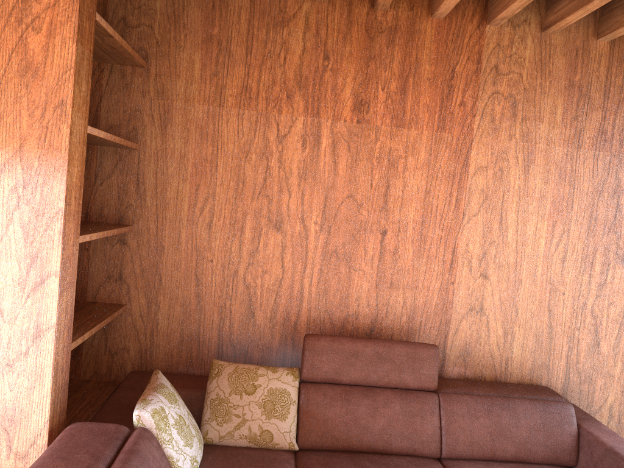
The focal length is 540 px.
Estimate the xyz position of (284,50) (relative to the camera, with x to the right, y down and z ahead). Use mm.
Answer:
(-172, -876, 2543)

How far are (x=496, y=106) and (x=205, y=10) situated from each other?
1.46 meters

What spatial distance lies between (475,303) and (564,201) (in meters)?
0.68

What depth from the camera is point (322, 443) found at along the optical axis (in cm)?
229

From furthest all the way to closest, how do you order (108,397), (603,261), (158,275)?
(603,261), (158,275), (108,397)

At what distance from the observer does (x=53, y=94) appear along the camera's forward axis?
168cm

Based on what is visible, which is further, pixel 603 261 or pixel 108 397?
pixel 603 261

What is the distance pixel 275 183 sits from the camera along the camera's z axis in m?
2.59

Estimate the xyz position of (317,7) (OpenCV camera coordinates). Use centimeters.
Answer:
(-2, -108, 254)

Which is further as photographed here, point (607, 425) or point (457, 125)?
point (607, 425)

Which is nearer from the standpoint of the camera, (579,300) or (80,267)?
(80,267)

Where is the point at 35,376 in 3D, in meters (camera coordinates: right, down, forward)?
(-0.92, 0.45, 1.74)

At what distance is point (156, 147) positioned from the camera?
2530 mm

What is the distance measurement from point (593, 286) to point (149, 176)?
2268mm

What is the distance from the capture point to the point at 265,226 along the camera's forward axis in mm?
2597

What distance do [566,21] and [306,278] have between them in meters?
1.68

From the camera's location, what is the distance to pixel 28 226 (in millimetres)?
1700

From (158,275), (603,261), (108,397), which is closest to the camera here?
(108,397)

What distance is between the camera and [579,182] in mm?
2703

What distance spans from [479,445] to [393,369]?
485 millimetres

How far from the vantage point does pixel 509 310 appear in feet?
8.94

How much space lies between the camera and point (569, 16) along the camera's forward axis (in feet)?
7.87

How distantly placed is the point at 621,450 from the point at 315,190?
67.6 inches
